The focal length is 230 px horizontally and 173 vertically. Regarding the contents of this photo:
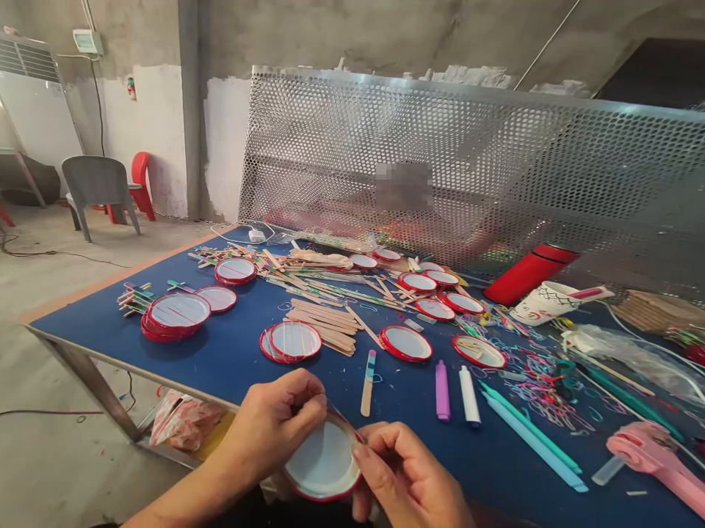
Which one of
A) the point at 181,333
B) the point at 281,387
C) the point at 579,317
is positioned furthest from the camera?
the point at 579,317

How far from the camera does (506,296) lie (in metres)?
0.66

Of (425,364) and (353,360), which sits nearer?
(353,360)

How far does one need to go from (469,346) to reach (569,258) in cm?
33.4

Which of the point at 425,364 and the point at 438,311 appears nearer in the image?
the point at 425,364

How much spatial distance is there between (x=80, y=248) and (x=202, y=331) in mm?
2204

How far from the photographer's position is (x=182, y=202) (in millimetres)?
2073

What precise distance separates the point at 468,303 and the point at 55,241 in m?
2.64

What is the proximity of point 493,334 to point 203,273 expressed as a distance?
569mm

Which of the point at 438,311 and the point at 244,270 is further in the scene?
the point at 438,311

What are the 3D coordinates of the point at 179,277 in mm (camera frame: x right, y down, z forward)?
(-319, 35, 366)

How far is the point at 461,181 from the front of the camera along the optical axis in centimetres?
213.7

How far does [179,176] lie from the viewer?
6.202 ft

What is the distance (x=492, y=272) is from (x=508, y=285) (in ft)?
0.57

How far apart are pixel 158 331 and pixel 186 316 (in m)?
0.04

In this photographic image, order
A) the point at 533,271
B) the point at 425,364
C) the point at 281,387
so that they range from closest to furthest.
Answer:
1. the point at 281,387
2. the point at 425,364
3. the point at 533,271

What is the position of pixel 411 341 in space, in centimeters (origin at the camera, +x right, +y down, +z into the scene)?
(8.3, 15.6, 39.7)

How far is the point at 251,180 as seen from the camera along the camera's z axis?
2.021 feet

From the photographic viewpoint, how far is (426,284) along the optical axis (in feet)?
1.97

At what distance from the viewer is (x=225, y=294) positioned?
13.66 inches

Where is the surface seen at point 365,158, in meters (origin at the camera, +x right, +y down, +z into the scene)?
(0.125, -1.706, 2.955)

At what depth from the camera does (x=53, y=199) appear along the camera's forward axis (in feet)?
5.40

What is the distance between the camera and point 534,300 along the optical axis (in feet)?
1.97
